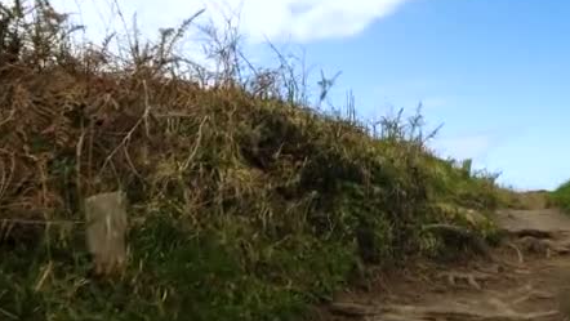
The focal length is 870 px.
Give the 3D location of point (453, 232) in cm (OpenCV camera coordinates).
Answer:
(133, 57, 694)

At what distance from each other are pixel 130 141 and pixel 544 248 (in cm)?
399

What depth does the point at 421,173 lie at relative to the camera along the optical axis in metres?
7.30

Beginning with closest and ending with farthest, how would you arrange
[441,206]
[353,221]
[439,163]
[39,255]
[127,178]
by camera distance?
[39,255] → [127,178] → [353,221] → [441,206] → [439,163]

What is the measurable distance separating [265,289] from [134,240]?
2.66 ft

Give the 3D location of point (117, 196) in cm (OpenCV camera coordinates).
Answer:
(-83, 18, 434)

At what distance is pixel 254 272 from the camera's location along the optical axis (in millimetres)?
4905

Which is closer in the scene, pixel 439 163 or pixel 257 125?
pixel 257 125

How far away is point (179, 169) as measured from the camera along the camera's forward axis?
501 centimetres

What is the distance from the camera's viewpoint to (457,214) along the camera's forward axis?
23.7ft

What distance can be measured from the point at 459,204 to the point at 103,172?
4.16 metres

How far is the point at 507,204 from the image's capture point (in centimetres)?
943

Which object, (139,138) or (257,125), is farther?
(257,125)

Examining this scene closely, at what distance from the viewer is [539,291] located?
6.22 m

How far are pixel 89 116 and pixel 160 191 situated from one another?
2.09ft

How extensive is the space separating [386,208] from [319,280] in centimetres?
124

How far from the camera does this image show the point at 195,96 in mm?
5884

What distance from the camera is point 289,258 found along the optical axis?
5213 mm

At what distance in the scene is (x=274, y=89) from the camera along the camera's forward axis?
670 cm

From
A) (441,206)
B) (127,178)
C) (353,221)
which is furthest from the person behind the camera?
(441,206)

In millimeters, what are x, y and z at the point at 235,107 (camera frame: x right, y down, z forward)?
(-343, -364, 6027)

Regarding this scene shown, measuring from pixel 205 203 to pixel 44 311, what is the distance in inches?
58.8
